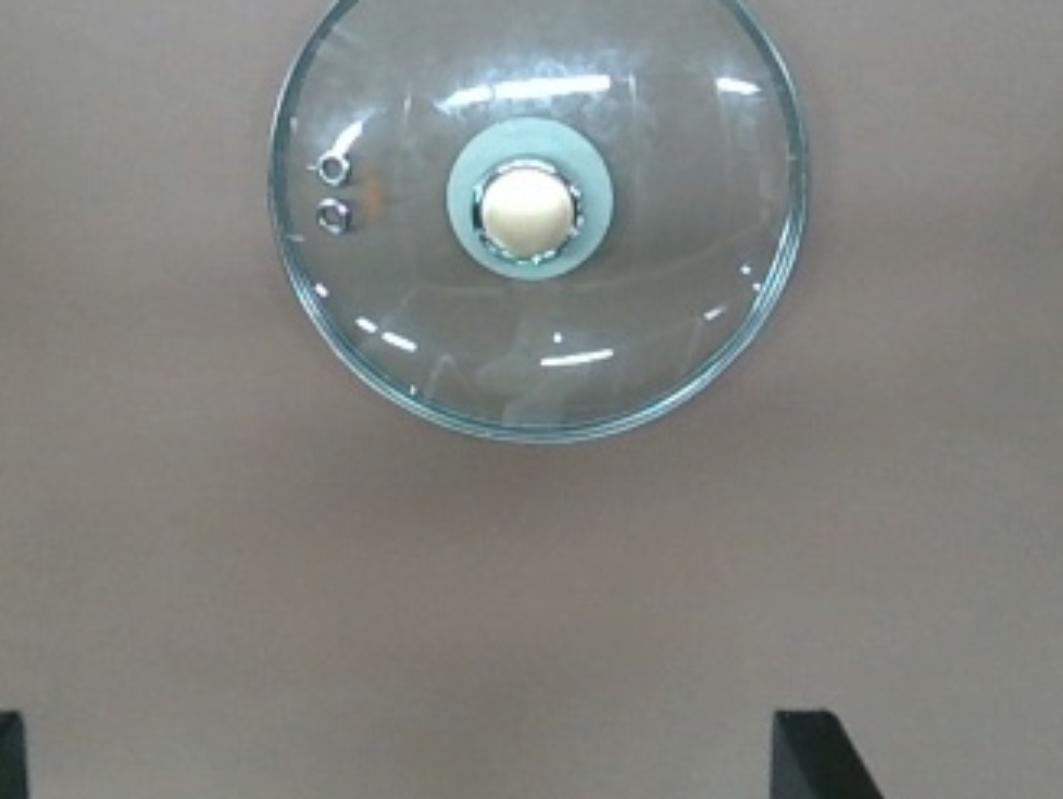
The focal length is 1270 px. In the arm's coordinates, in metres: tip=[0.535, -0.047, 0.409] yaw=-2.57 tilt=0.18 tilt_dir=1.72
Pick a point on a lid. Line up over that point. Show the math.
Lid: pixel (542, 141)
Where the gripper would land: (522, 185)
Gap right in the image ≈ 0.008 m
Gap up in the image ≈ 0.015 m
Image right, in the arm's axes = (cos(yaw), sin(yaw)) = (cos(-2.57), sin(-2.57)) = (-0.841, -0.541)
Image up, in the arm's axes = (-sin(yaw), cos(yaw)) = (0.541, -0.841)
Move = gap right · image right + gap up · image up = 0.008 · (-0.841, -0.541) + 0.015 · (0.541, -0.841) = (0.001, -0.017) m
New position = tip + move = (0.535, -0.047) + (0.001, -0.017) = (0.536, -0.064) m
Distance to move = √(0.001² + (-0.017)²) = 0.017 m
Lined up already (within 0.02 m)? 0.017 < 0.02, so yes
